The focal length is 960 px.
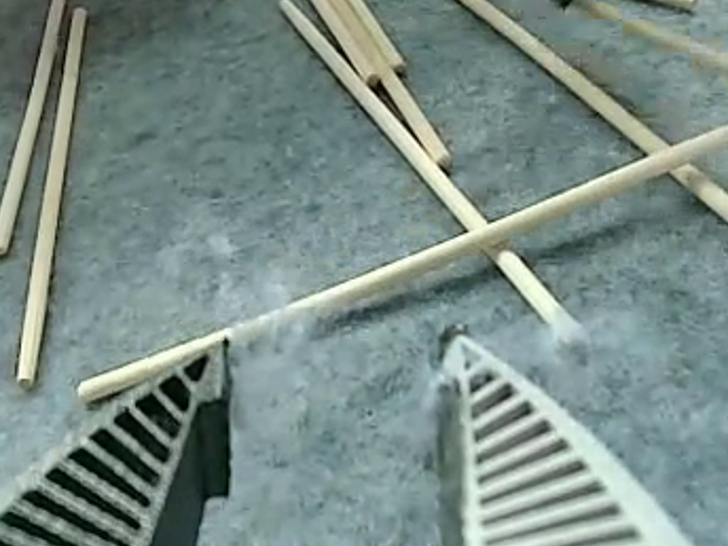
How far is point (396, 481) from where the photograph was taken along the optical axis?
241 millimetres

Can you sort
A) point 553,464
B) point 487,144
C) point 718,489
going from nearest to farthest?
point 553,464
point 718,489
point 487,144

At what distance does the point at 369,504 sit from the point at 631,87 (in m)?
0.169

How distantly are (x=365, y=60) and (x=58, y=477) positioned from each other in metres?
0.269

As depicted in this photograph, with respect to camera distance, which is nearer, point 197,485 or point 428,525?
point 197,485

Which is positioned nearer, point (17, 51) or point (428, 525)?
point (428, 525)

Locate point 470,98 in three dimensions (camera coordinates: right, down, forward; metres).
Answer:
(0.037, -0.060, 0.335)

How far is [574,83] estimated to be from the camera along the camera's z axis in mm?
329

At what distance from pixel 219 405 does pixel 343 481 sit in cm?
12.0

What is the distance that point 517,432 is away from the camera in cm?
11.5

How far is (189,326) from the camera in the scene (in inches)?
11.28

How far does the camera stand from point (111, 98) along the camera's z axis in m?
0.367

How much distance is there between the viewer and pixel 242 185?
328mm

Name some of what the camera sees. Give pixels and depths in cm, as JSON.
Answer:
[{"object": "long chopstick", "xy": [453, 255], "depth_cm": 28.2}]

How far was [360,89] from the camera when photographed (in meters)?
0.344

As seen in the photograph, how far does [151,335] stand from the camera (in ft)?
0.939

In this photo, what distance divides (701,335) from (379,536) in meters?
0.098

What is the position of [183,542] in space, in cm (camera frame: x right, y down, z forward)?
(-2.2, 3.2, 11.5)
